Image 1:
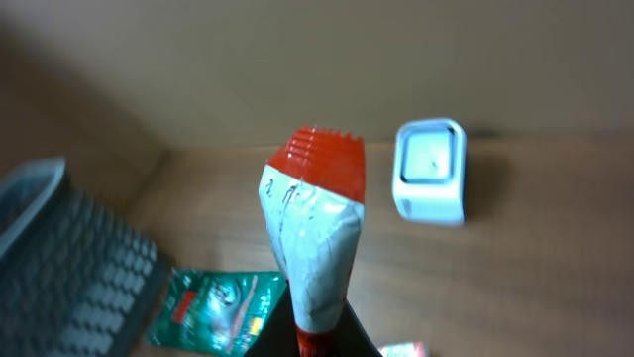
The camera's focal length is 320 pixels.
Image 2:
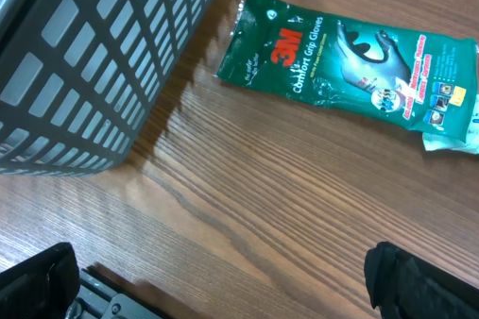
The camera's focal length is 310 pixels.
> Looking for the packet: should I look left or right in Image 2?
right
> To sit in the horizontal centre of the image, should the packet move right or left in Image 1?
right
